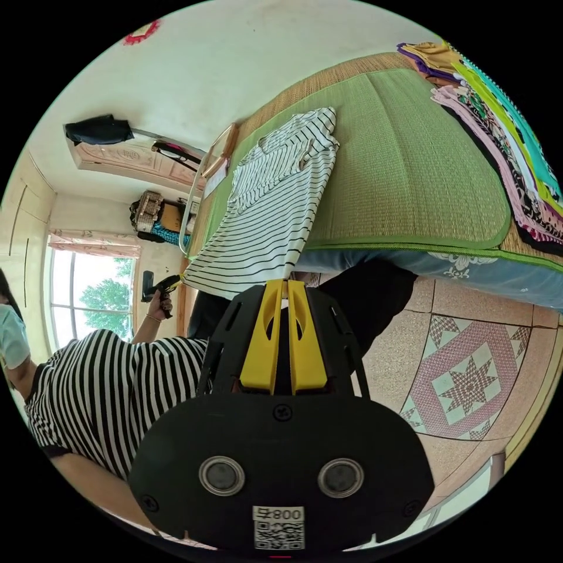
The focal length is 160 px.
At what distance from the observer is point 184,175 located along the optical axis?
1643mm

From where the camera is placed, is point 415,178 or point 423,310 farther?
point 423,310

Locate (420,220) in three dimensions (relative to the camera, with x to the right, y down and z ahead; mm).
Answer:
(255, -123, 229)

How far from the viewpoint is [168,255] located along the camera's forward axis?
2.82m

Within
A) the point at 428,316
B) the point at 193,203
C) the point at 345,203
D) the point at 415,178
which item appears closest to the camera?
the point at 415,178

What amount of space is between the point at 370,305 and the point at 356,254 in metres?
0.12

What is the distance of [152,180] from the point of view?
5.124 ft

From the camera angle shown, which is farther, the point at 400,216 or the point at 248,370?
the point at 400,216

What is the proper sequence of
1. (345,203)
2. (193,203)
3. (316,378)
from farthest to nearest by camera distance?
(193,203), (345,203), (316,378)

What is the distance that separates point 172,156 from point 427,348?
7.941 feet

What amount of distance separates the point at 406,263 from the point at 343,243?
14.0cm

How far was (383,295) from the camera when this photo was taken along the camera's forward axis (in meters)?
0.29

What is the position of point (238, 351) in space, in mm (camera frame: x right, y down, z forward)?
(-20, 29, 70)

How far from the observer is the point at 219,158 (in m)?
0.87

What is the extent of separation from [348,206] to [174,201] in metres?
3.05

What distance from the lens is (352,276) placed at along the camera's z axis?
31.6cm

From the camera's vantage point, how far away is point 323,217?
382 mm

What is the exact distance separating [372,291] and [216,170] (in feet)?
4.30

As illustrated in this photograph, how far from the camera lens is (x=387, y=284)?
0.30 metres

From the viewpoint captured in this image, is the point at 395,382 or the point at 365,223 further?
the point at 395,382

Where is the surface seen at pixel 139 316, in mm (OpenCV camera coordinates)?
(-2915, 604, 2541)

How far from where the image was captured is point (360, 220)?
316 millimetres

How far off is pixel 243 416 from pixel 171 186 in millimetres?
2824
